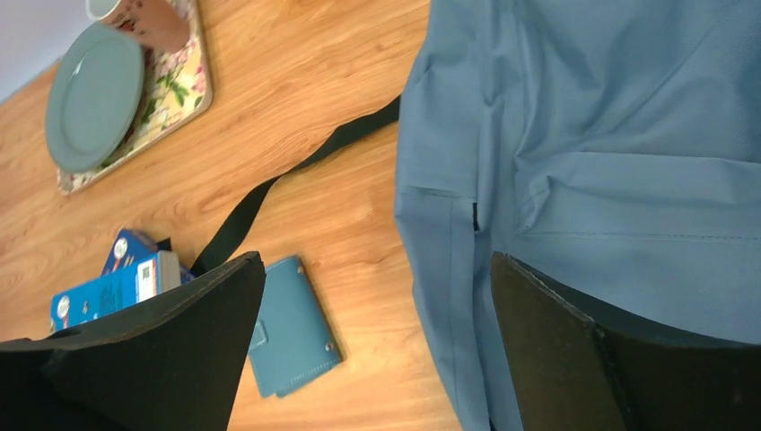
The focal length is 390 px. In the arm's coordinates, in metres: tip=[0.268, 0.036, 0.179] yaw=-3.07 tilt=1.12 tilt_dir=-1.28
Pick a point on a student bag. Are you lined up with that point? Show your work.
Student bag: at (627, 134)
Going straight down, the gripper lands at: (445, 271)
Offset right in the image ~ 0.115 m
Offset up in the image ~ 0.082 m
Image right, in the arm's axes = (cos(yaw), sin(yaw)) = (cos(-3.07), sin(-3.07)) = (-0.997, -0.072)
Image up, in the arm's axes = (-sin(yaw), cos(yaw)) = (0.072, -0.997)
Move = offset right * image right + offset up * image up = 0.115 * (-0.997, -0.072) + 0.082 * (0.072, -0.997) = (-0.109, -0.090) m
New position = tip + move = (0.268, 0.036) + (-0.109, -0.090) = (0.159, -0.054) m
Length of the move = sqrt((-0.109)**2 + (-0.090)**2) = 0.141 m
Lined up (within 0.02 m)? 0.141 >= 0.02, so no
